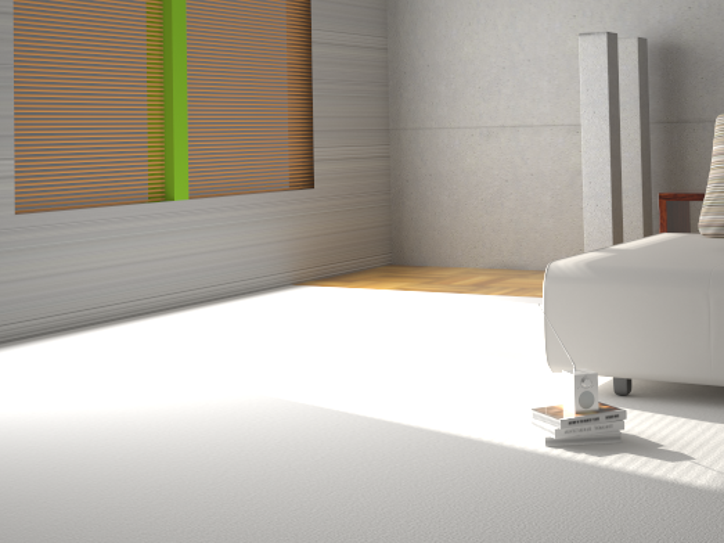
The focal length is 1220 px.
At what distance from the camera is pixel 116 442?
445 cm

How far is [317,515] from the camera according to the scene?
3.54 m

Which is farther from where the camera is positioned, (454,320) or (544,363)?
(454,320)

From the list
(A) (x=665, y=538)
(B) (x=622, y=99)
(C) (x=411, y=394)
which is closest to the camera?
(A) (x=665, y=538)

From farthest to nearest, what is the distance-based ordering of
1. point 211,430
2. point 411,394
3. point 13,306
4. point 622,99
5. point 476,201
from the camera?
1. point 476,201
2. point 622,99
3. point 13,306
4. point 411,394
5. point 211,430

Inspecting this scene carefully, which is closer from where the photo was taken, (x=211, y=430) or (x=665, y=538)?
(x=665, y=538)

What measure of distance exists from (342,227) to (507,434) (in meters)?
5.09

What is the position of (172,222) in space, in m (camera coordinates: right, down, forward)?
(-1.17, -0.31, 7.71)

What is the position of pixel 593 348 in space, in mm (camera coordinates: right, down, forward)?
(905, 297, 4841)

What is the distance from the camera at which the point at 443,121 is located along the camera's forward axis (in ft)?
31.4

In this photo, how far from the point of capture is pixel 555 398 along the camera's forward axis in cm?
490

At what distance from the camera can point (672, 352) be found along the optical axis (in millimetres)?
4669

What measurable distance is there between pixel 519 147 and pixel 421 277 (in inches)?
49.6

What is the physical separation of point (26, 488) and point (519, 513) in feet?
4.96

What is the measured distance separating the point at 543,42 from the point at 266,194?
241cm

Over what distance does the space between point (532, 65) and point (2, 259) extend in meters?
4.31

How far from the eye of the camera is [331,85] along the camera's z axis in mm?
9119

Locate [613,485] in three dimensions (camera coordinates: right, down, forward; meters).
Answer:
(0.75, 0.62, 3.71)

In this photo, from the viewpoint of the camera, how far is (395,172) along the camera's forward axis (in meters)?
9.87

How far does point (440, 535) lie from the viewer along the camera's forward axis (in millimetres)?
3333

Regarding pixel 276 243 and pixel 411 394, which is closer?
pixel 411 394

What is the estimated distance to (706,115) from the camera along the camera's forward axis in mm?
8459

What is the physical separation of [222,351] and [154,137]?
206 centimetres
